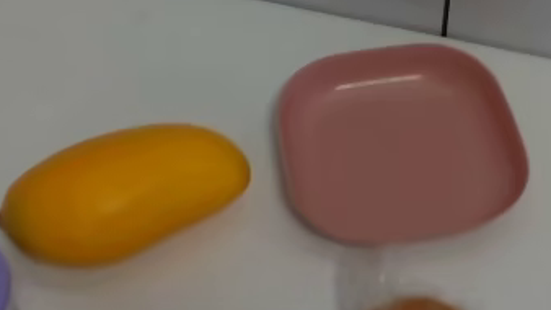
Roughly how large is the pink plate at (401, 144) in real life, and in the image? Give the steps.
Actual size ~ 13.1 cm
Edges: (282, 160), (516, 127)
Size in the image = sqrt((516 - 282)**2 + (160 - 127)**2) = 236 px
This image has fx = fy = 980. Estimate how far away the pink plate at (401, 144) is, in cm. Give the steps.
Depth = focal length * actual size / size in the image = 980 * 13.1 / 236 = 54.4 cm
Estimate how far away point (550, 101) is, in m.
0.574
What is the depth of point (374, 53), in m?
0.587
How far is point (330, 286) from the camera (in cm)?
48.9
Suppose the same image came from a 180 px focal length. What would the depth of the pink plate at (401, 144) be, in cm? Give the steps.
Depth = focal length * actual size / size in the image = 180 * 13.1 / 236 = 10.0 cm
